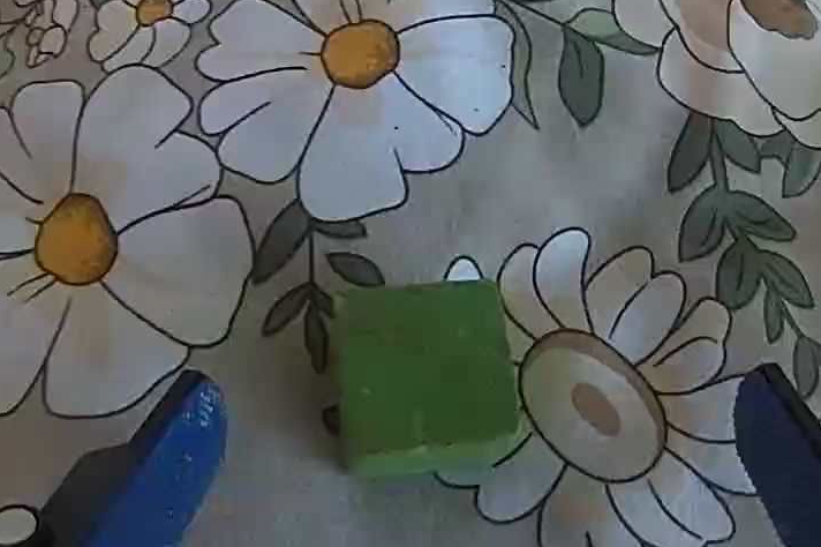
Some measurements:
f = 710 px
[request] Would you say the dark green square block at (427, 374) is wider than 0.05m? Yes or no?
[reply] no
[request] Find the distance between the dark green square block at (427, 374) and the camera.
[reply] 113mm
